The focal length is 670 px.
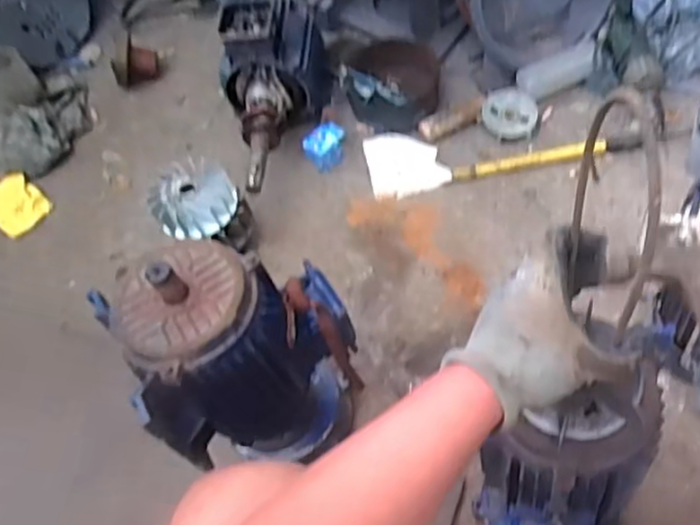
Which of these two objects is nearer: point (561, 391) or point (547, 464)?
point (561, 391)

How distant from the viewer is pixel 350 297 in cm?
114.8

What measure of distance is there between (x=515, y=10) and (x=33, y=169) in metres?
1.001

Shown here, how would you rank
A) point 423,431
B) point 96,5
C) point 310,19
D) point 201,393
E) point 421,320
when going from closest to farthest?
point 423,431, point 201,393, point 421,320, point 310,19, point 96,5

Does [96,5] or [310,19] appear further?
[96,5]

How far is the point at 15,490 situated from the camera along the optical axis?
4.560ft

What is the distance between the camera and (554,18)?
1395 mm

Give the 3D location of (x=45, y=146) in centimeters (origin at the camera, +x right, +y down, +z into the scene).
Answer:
(-57.0, -21.4, 137.2)

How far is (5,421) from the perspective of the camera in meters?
1.409

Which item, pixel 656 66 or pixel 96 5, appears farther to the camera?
pixel 96 5

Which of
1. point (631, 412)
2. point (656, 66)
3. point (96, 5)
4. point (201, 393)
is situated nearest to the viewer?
point (631, 412)

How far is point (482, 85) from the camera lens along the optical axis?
52.92 inches

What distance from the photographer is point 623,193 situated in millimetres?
1164

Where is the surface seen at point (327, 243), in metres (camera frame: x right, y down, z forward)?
(-0.038, -0.032, 1.217)

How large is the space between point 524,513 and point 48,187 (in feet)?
3.604

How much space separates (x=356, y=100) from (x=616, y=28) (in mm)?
509

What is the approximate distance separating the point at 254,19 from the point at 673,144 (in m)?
0.794

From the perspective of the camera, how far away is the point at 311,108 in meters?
1.332

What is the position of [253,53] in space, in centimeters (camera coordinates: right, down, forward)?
(-16.7, -37.1, 125.9)

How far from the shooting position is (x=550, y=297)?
453mm

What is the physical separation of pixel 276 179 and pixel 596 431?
0.910 metres

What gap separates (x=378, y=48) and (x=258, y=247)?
20.36 inches

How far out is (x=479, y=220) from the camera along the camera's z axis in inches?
46.80
